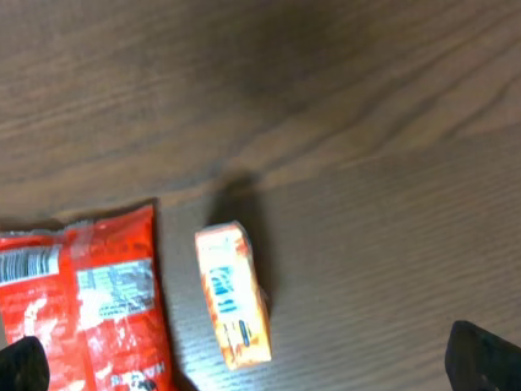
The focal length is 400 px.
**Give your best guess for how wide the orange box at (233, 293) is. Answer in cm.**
2.8 centimeters

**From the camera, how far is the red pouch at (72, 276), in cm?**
23.2 centimeters

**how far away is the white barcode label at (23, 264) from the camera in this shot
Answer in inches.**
9.3 inches

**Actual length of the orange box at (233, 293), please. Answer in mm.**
77 millimeters

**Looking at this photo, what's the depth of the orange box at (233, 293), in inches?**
8.2 inches

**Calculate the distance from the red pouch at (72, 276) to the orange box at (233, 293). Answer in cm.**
9.7 centimeters

